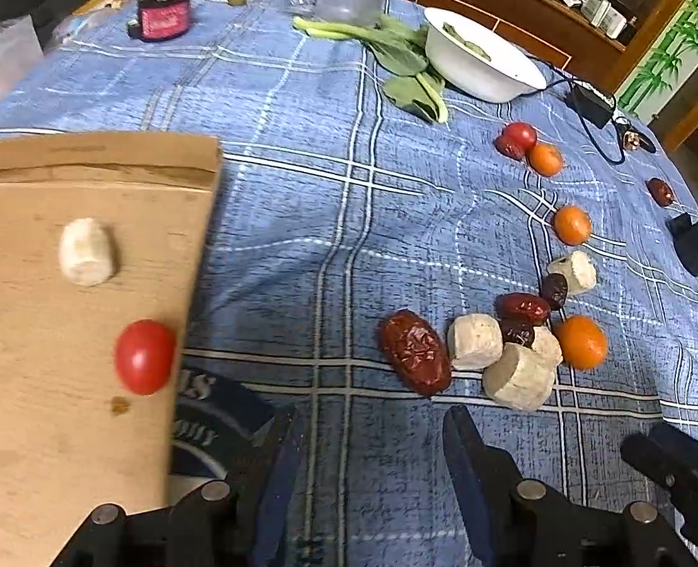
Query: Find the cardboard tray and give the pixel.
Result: (93, 157)
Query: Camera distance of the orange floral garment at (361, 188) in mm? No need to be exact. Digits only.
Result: Can't see any orange floral garment
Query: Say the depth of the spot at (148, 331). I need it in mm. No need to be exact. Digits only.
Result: 147
